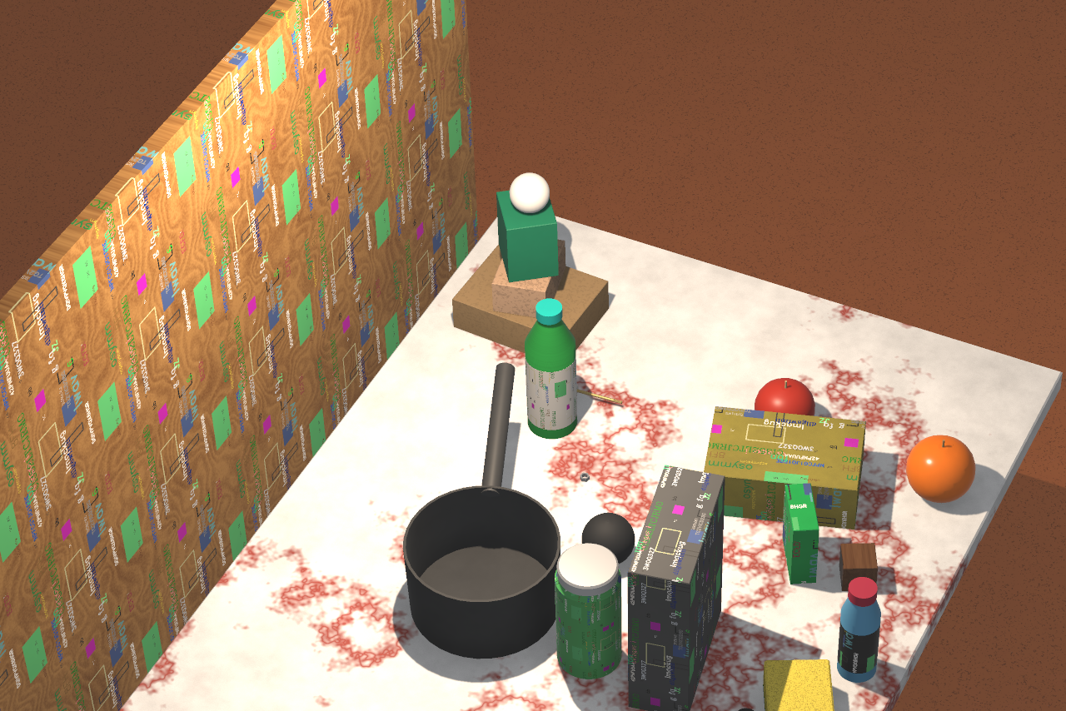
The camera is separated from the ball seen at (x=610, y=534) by 3.2 m.
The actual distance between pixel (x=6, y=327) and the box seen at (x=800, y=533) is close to 0.9 m.
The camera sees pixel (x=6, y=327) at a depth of 2.7 m.
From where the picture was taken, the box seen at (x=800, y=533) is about 3.1 m away.
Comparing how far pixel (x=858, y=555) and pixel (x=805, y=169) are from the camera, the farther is pixel (x=805, y=169).
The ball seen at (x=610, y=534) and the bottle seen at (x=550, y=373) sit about 0.2 m from each other.
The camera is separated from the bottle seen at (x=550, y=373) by 3.3 m.
